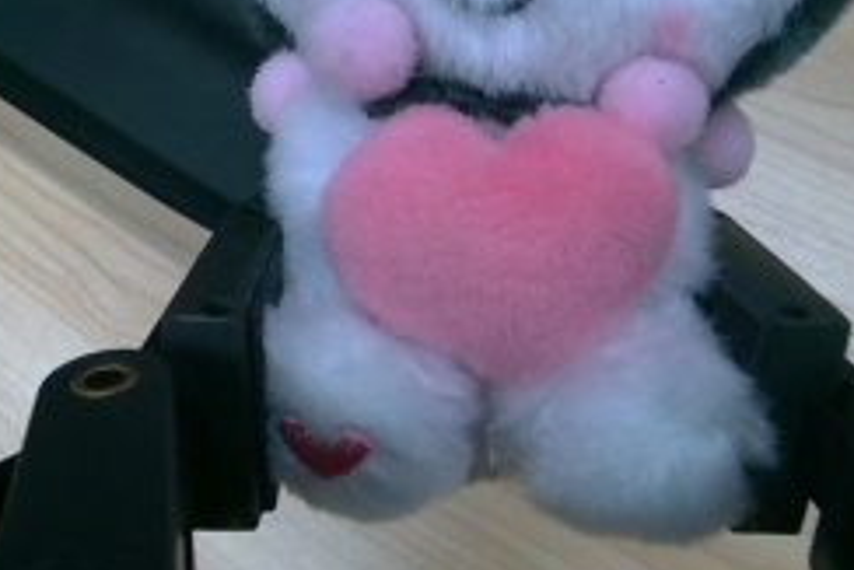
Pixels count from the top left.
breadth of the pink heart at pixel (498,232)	0.03m
